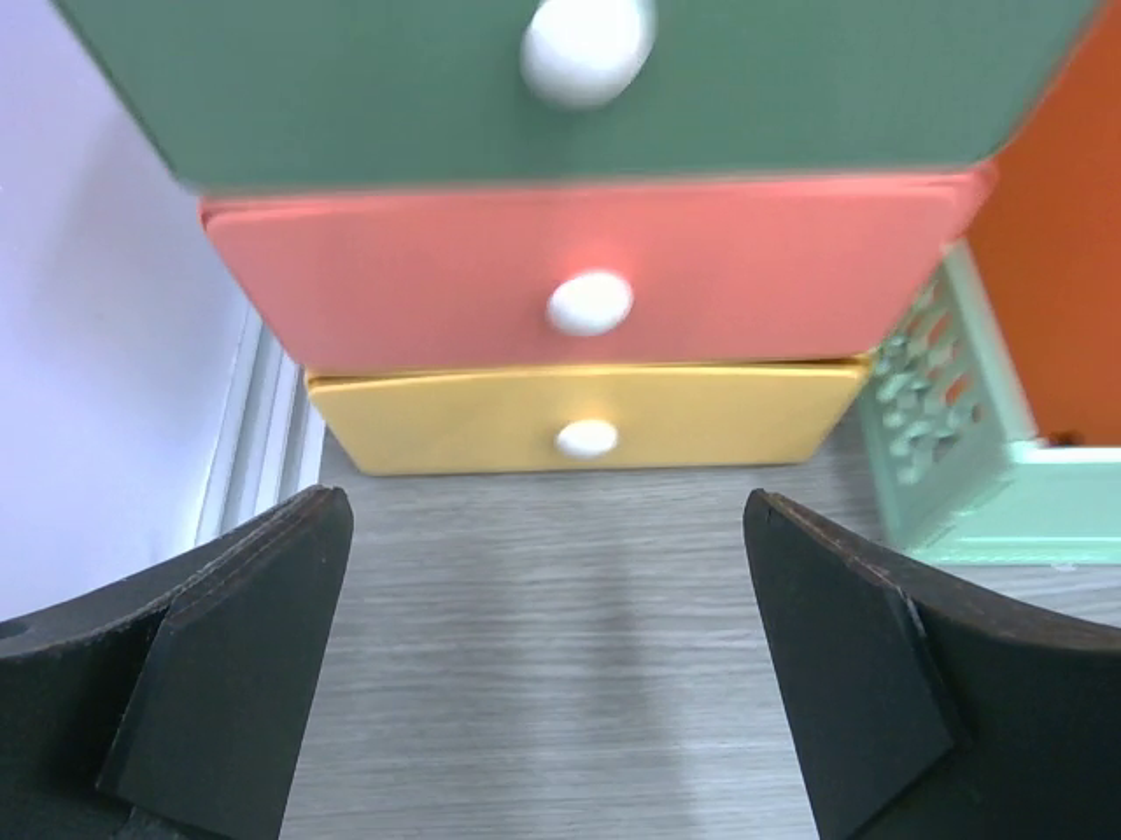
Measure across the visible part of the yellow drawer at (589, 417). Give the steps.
Physical size ≈ 18.2 cm
Opposite edges: (327, 425), (844, 410)
Size in pixels = √((844 - 327)² + (425 - 410)²) = 517 px
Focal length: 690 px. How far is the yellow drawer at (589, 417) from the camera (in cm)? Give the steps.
Distance from the camera = focal length × physical size / size in pixels = 690 × 18.2 / 517 = 24.3 cm
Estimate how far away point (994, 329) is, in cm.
20.9
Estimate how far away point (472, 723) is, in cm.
23.8
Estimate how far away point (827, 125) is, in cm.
14.0
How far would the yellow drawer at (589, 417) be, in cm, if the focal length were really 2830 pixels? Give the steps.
Distance from the camera = focal length × physical size / size in pixels = 2830 × 18.2 / 517 = 99.6 cm
